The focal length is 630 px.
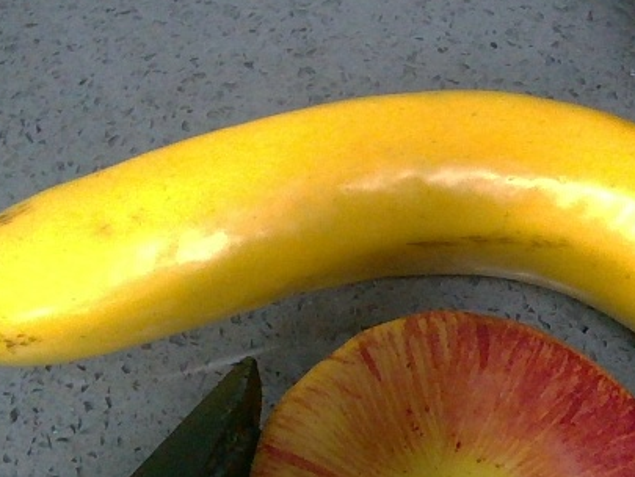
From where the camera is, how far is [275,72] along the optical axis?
180 mm

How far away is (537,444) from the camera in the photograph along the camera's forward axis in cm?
7.4

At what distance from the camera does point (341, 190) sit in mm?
122

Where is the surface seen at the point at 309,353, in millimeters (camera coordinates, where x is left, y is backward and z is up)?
(2, -147, -27)

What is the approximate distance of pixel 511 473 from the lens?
0.073 meters

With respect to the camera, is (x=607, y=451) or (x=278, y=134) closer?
(x=607, y=451)

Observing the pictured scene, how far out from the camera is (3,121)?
0.595 ft

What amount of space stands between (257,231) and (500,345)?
0.190 ft

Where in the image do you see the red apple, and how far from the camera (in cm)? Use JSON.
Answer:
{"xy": [463, 474], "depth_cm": 7.4}

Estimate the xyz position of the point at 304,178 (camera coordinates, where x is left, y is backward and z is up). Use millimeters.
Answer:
(2, -123, 12)

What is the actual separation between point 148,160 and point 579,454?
96mm

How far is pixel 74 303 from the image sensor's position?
0.408ft

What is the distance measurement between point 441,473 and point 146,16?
6.55 inches

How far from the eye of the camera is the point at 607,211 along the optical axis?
0.117 m

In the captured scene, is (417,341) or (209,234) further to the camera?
(209,234)

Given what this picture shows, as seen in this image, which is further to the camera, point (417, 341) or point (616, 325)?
point (616, 325)

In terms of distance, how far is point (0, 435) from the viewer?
0.145 meters

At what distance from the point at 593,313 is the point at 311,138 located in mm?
78
